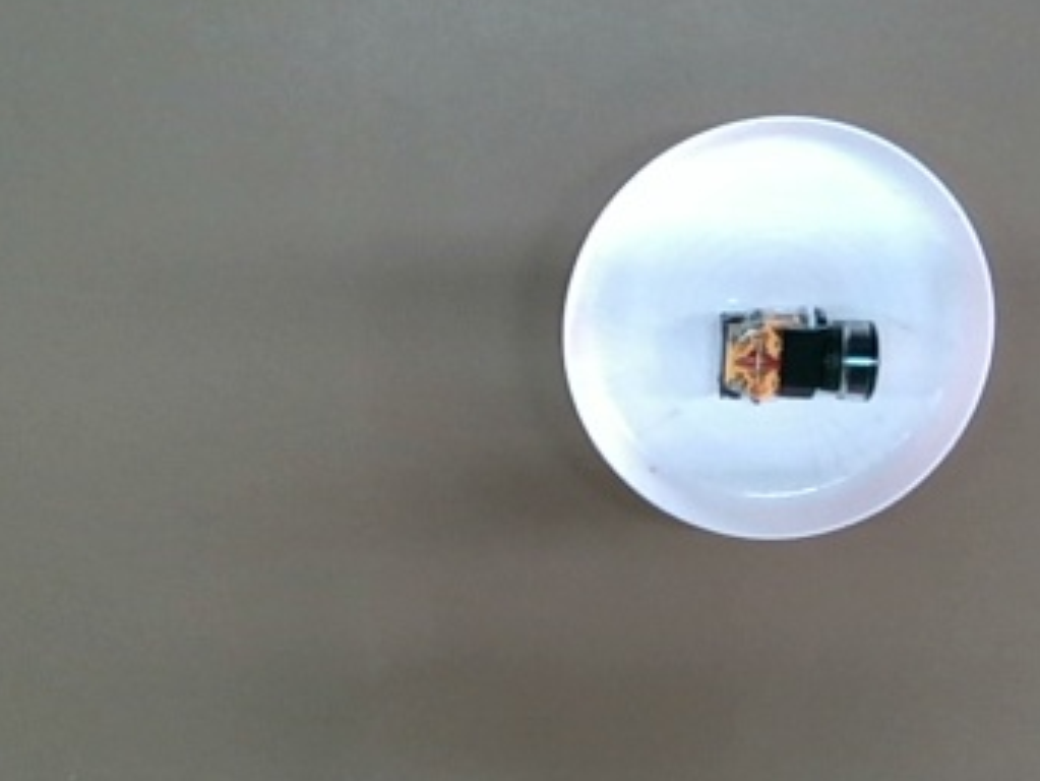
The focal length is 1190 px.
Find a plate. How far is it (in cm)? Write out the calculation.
Position in the image: (763, 218)
Endpoints: (565, 327), (992, 327)
Apparent span = 992 - 565 = 427 px
Physical span: about 18.4 cm
Depth = focal length * physical span / apparent span = 1190 * 18.4 / 427 = 51.3 cm
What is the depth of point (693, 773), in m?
0.582
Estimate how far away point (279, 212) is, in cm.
50.3
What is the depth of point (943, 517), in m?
0.548
